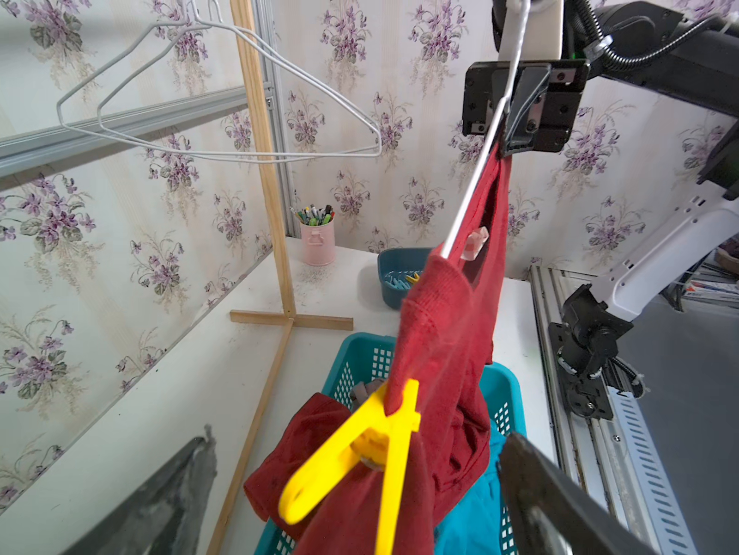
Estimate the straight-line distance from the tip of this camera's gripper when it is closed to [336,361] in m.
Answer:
0.378

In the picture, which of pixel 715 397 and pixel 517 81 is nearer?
pixel 517 81

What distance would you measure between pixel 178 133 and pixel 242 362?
1.441ft

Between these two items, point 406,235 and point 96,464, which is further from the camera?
point 406,235

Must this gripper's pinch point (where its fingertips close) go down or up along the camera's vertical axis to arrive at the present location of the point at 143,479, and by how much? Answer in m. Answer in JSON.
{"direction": "down", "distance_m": 0.220}

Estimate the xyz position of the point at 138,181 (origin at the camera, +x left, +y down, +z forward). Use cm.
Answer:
(41.4, -16.0, 53.8)

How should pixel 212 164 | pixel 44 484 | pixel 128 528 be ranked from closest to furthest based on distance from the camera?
pixel 128 528 < pixel 44 484 < pixel 212 164

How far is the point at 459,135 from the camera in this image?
29.60 inches

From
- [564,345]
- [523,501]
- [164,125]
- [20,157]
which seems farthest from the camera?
[564,345]

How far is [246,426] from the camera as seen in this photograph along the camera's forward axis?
0.500 metres

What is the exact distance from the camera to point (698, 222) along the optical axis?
1.357 feet

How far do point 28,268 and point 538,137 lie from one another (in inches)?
25.19

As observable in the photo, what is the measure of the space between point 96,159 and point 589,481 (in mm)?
857

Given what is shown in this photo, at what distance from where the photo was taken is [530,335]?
2.205ft

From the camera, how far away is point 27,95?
0.380 m

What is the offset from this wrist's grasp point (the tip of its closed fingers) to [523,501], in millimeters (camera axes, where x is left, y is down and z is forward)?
(-44, 7, -10)

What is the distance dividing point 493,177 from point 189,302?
26.61 inches

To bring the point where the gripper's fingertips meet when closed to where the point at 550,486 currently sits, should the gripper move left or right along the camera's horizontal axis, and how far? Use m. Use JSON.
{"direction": "right", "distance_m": 0.045}

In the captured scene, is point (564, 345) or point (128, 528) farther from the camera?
point (564, 345)

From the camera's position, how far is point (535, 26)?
254 mm

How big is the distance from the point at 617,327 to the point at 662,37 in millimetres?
372

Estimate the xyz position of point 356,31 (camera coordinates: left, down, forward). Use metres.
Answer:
(0.031, -0.525, 0.701)

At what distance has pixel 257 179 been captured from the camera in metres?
0.847

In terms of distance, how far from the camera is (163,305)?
622mm

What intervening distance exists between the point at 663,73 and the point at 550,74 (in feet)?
0.485

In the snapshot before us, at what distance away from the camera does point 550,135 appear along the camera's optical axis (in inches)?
11.49

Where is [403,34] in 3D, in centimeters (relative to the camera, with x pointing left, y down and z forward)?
(-7.3, -49.9, 68.0)
